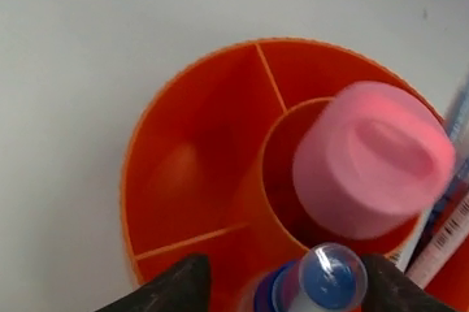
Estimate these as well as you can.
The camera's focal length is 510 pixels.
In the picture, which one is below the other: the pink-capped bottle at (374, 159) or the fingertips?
the fingertips

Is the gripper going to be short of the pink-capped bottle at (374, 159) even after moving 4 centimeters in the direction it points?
no

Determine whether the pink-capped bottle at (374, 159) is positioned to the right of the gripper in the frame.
yes

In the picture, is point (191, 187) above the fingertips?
yes

